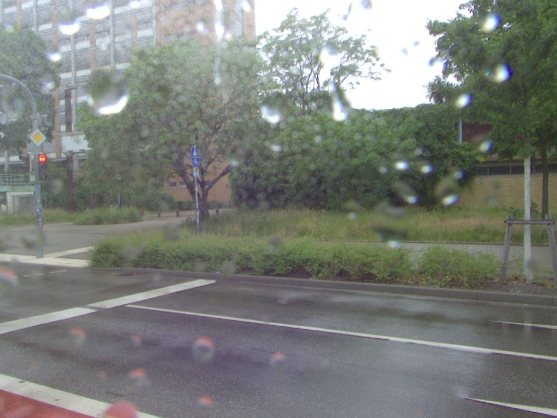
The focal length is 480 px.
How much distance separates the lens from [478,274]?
8695 millimetres

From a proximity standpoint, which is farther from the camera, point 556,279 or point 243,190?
point 243,190

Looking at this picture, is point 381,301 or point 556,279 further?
point 556,279

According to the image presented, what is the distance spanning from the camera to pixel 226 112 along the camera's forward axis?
70.8ft

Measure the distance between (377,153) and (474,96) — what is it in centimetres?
1497

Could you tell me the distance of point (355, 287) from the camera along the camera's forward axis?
29.4ft

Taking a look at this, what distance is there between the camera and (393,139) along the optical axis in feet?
77.0

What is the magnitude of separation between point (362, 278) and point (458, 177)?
62.2ft

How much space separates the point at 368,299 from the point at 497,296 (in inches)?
80.5

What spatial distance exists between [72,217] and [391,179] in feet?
74.3

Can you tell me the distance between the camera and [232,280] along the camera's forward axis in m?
10.0

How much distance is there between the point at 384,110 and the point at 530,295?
21.1 m

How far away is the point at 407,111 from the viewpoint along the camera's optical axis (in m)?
26.8

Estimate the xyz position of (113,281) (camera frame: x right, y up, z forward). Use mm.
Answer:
(-3491, -1481, 9810)

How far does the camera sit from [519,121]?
344 inches

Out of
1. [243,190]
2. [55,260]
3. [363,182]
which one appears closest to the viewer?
[55,260]

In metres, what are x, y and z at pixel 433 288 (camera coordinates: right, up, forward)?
(2.67, -1.34, 8.79)

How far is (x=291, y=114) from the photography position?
64.0 feet

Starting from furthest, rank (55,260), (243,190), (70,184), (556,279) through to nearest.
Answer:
(70,184)
(243,190)
(55,260)
(556,279)

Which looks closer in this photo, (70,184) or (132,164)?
(132,164)

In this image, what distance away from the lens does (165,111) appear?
1635cm

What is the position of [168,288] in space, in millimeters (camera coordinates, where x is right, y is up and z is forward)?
(-2106, -1457, 8980)

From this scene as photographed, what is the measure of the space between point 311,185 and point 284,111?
789 cm
